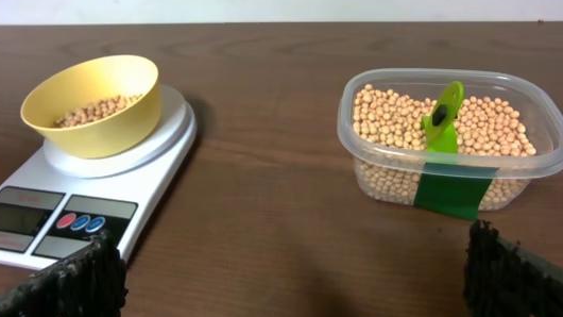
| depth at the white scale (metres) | 0.292 |
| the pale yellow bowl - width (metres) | 0.108 |
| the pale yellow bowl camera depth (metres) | 0.354 |
